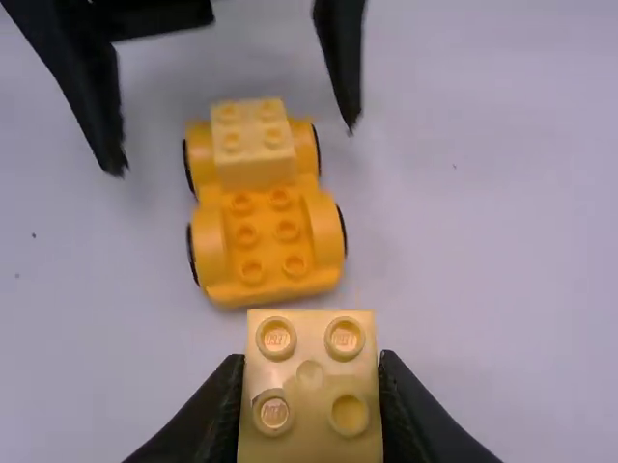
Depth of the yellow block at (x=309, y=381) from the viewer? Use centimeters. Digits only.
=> 8.6
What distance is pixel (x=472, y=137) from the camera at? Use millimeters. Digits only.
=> 218
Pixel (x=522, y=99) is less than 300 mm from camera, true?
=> Yep.
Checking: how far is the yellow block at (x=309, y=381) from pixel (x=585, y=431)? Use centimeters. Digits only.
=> 12.1
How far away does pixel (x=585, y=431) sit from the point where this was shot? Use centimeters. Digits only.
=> 13.8
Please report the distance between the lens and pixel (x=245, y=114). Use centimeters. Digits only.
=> 16.4
